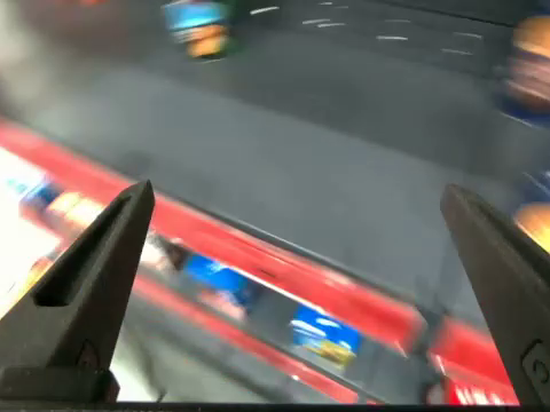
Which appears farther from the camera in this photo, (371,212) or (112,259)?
(371,212)

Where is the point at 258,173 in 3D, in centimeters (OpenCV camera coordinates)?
(-1.5, -3.1, 35.5)

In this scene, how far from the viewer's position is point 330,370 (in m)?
0.59

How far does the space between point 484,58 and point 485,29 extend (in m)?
0.04

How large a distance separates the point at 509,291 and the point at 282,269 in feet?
0.77

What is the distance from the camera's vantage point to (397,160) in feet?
1.15

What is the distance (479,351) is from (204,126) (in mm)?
313

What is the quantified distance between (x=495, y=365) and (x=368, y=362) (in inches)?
14.50

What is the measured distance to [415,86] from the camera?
1.341 ft

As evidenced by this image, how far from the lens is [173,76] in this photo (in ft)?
1.43

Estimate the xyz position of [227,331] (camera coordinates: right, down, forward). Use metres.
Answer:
(-0.082, 0.217, 0.648)

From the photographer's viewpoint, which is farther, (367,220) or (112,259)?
(367,220)

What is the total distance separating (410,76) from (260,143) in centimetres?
19.1

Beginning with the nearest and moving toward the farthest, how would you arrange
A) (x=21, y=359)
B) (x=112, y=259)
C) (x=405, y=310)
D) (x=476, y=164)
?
(x=21, y=359)
(x=112, y=259)
(x=405, y=310)
(x=476, y=164)

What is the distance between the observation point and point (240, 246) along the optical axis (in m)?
0.33

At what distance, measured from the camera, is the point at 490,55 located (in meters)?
0.41

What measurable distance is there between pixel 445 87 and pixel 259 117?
0.672 feet

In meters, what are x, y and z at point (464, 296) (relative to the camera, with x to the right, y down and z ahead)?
(0.140, 0.067, 0.275)

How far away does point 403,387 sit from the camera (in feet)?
1.89

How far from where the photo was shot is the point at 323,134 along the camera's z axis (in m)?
0.38

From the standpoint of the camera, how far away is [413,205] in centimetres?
32.4

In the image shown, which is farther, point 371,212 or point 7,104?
point 7,104

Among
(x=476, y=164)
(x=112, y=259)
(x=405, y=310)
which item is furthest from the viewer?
(x=476, y=164)
